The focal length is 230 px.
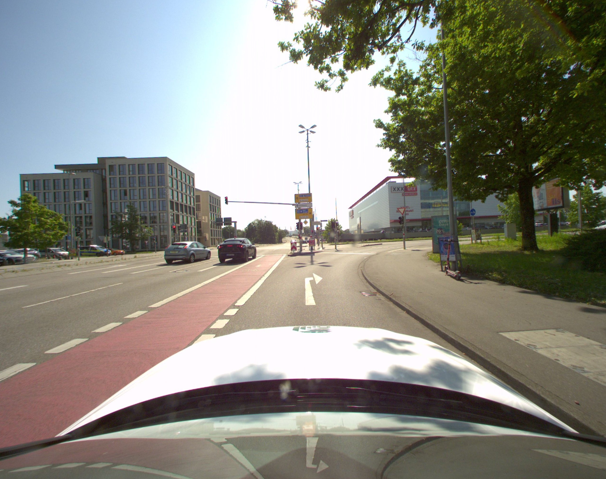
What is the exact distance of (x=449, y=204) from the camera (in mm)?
8214

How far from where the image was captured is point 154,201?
6672 cm

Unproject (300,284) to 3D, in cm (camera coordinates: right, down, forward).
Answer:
(-8, 152, 788)

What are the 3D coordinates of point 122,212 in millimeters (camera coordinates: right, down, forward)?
(-51354, -7620, 67180)

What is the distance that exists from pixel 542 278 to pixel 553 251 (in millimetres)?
2413

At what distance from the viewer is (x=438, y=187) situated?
15.8 meters

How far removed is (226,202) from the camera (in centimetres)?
2577

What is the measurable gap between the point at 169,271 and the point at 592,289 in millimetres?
15052

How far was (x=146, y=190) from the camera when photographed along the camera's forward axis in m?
66.7

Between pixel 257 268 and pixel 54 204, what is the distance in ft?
287

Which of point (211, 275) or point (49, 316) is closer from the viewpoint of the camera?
point (49, 316)

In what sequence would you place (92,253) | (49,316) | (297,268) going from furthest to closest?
(92,253), (297,268), (49,316)

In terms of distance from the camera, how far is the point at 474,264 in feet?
28.3

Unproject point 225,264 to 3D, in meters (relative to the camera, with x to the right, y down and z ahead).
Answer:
(-4.94, 1.59, 14.92)

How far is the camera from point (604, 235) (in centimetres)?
614

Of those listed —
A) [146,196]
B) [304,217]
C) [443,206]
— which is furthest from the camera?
[146,196]

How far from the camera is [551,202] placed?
65.9 ft

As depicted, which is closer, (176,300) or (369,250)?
(176,300)

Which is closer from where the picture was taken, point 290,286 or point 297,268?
point 290,286

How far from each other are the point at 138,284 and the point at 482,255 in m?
15.0

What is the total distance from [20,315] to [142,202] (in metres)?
74.0

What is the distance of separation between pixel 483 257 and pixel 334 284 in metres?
7.86

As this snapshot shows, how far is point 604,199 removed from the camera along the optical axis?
5174 cm
